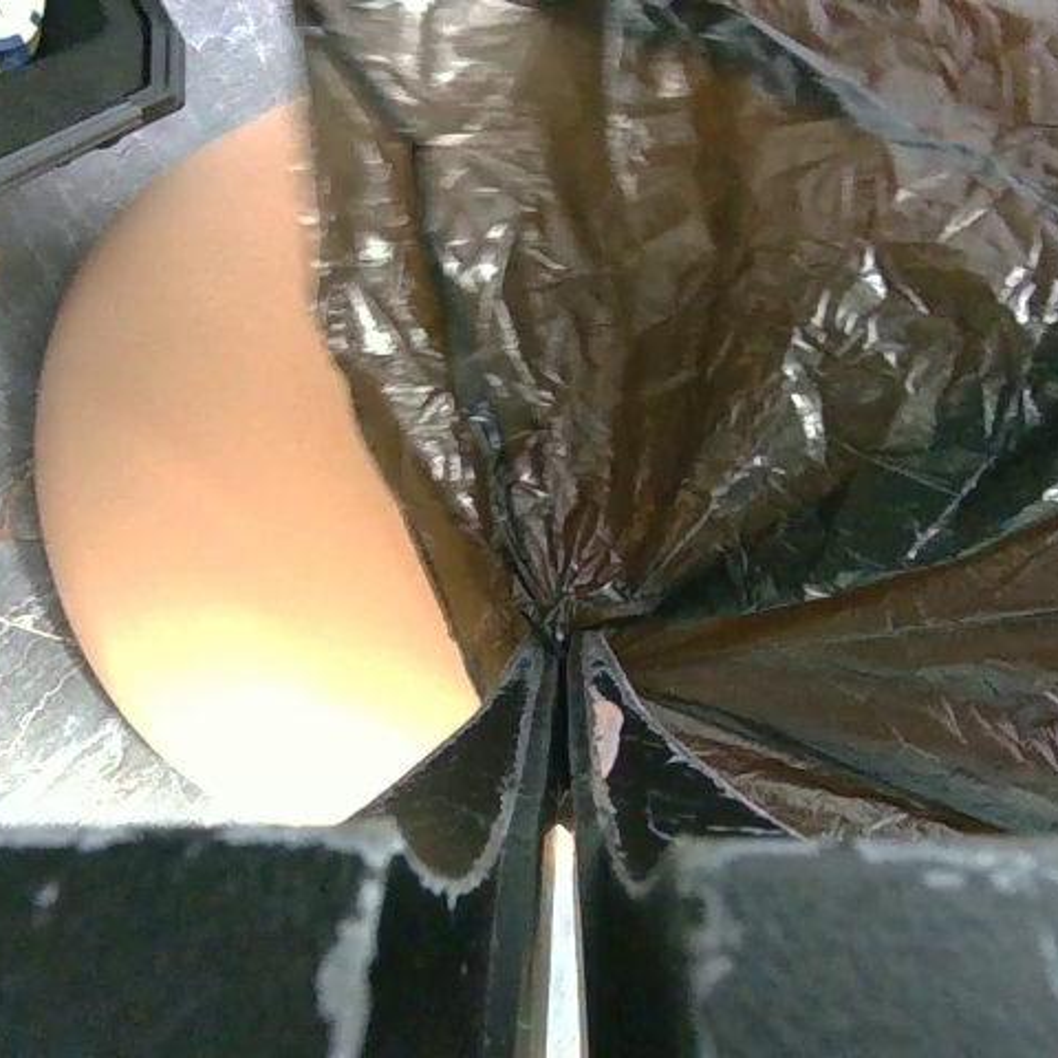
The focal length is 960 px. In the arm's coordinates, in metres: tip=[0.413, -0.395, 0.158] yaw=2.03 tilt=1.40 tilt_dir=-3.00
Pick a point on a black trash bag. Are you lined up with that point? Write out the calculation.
Black trash bag: pixel (946, 331)
Going straight down, the gripper lands at: (560, 650)
Gap right in the image ≈ -0.011 m (measured in the arm's xy plane; from this camera angle, the point appears right of the landing spot)
Gap up in the image ≈ 0.033 m
Image right, in the arm's axes = (cos(yaw), sin(yaw)) = (cos(2.03), sin(2.03)) = (-0.443, 0.896)
Image up, in the arm's axes = (-sin(yaw), cos(yaw)) = (-0.896, -0.443)
Move = gap right × image right + gap up × image up = -0.011 × (-0.443, 0.896) + 0.033 × (-0.896, -0.443) = (-0.025, -0.024) m
Goal = tip + move = (0.413, -0.395) + (-0.025, -0.024) = (0.388, -0.419) m
Length of the move = √((-0.025)² + (-0.024)²) = 0.035 m
Lined up (within 0.02 m)? 0.035 ≥ 0.02, so no
